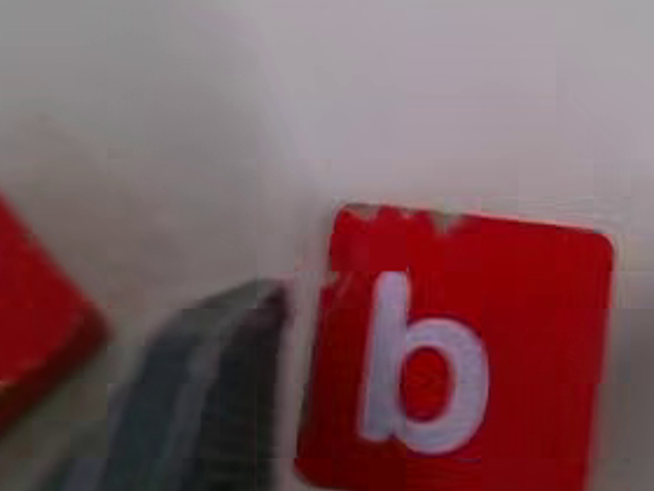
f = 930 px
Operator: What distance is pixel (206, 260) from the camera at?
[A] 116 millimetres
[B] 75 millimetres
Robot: A
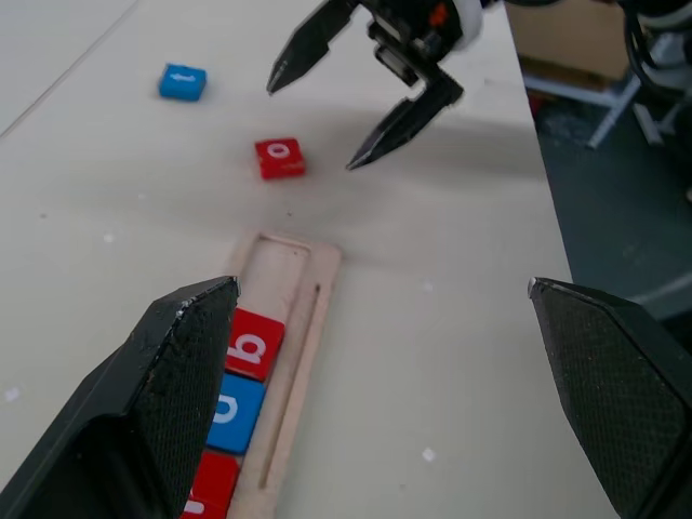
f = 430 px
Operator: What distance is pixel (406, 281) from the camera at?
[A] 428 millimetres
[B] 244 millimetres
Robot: B
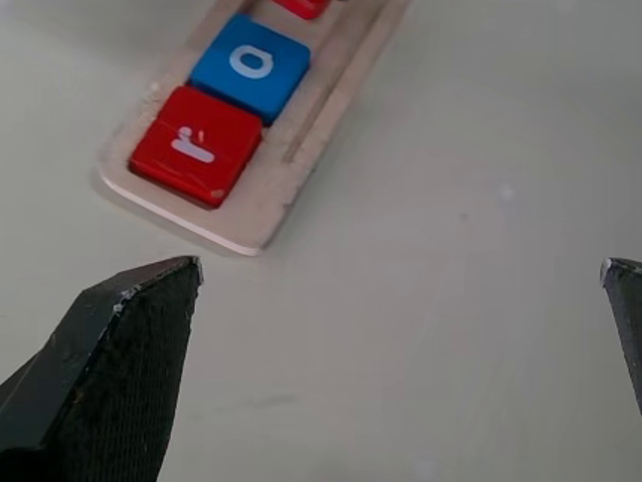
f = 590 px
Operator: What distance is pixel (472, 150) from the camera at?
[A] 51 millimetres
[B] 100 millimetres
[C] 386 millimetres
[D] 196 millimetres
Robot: D
